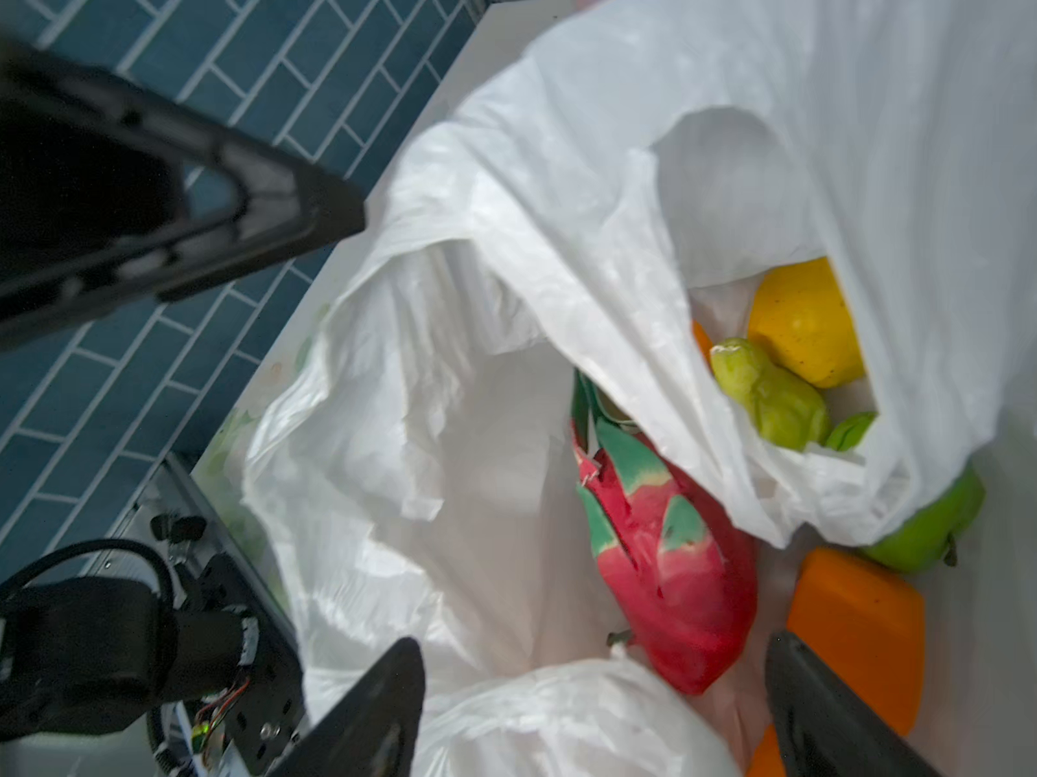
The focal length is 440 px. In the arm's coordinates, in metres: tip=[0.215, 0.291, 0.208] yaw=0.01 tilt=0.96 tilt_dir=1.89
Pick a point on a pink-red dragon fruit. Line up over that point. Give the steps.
Pink-red dragon fruit: at (675, 559)
Spot straight below the gripper: (694, 634)
Error right in the picture ≈ -0.004 m
Error up in the picture ≈ 0.029 m
Picture right, in the arm's axes = (cos(yaw), sin(yaw)) = (cos(0.01), sin(0.01)) = (1.000, 0.010)
Picture up, in the arm's axes = (-sin(yaw), cos(yaw)) = (-0.010, 1.000)
Move = error right · picture right + error up · picture up = -0.004 · (1.000, 0.010) + 0.029 · (-0.010, 1.000) = (-0.004, 0.029) m
Target = tip + move = (0.215, 0.291) + (-0.004, 0.029) = (0.211, 0.320) m
Length of the move = √((-0.004)² + 0.029²) = 0.029 m
Lined up before moving (within 0.02 m)? 0.029 ≥ 0.02, so no
